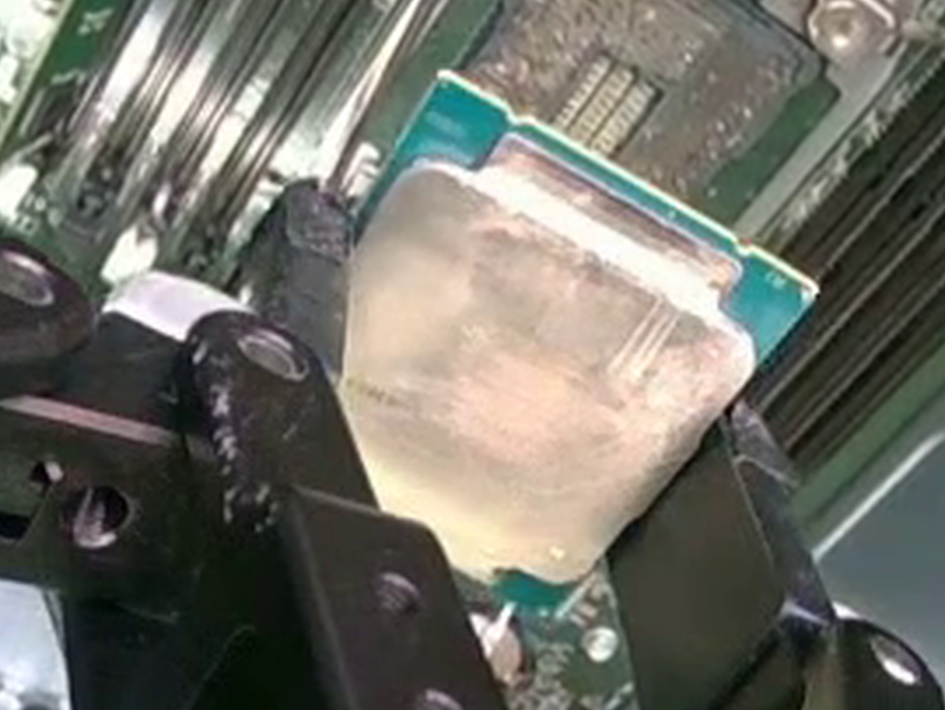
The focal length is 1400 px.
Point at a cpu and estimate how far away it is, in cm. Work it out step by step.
Position in the image: (537, 372)
Edges: (350, 254), (689, 457)
Size in pixels = √((689 − 350)² + (457 − 254)²) = 395 px
Actual size ≈ 4.2 cm
Distance from the camera = focal length × actual size / size in pixels = 1400 × 4.2 / 395 = 14.9 cm
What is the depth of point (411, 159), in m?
0.132
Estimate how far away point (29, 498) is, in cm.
10.3
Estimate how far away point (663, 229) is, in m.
0.138
